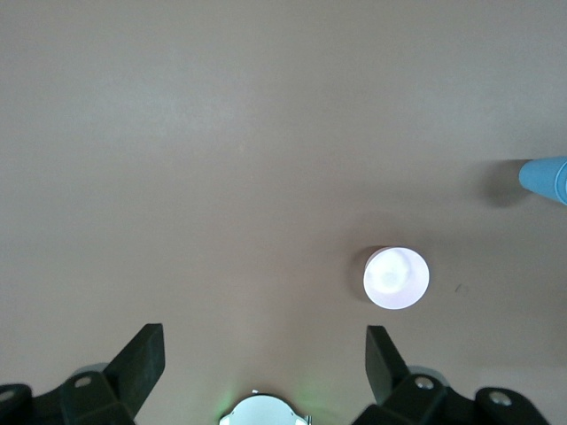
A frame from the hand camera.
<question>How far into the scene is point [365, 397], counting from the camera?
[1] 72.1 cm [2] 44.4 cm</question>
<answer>1</answer>
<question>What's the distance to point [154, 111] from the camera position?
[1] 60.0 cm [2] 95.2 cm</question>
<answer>1</answer>
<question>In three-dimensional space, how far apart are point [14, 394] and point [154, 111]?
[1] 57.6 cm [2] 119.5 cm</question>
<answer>1</answer>
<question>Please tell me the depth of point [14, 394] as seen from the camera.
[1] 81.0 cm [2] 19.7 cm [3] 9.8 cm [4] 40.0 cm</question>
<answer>3</answer>
